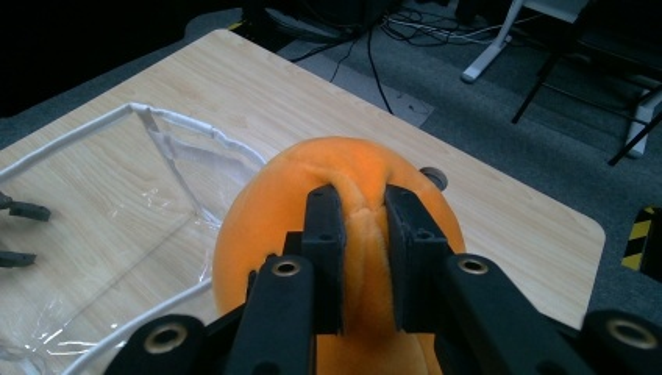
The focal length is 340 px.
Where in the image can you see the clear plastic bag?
[117, 194]

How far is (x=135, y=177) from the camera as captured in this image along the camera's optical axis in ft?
1.621

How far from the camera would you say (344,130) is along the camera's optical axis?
571 millimetres

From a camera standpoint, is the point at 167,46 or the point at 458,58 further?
the point at 458,58

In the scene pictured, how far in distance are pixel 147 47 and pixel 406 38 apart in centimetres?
129.6

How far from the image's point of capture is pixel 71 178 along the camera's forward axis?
48.7cm

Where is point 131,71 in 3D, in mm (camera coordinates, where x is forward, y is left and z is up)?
(1545, 910, 532)

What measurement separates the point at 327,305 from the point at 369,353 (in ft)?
0.073

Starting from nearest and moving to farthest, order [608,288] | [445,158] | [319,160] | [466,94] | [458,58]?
[319,160], [445,158], [608,288], [466,94], [458,58]

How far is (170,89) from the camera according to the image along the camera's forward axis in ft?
1.970

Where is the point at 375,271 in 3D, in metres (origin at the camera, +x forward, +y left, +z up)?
(0.086, -0.011, -0.021)

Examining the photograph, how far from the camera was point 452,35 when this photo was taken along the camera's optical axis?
1.867 meters

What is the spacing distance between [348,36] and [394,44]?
0.243m

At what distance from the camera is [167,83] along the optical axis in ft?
1.996

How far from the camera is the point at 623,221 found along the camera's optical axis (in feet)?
4.141

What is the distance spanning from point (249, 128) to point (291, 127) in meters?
0.069

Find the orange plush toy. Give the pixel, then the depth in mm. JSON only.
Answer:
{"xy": [359, 227], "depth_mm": 90}

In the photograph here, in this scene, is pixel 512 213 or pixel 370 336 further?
pixel 512 213

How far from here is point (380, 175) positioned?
11.1 cm
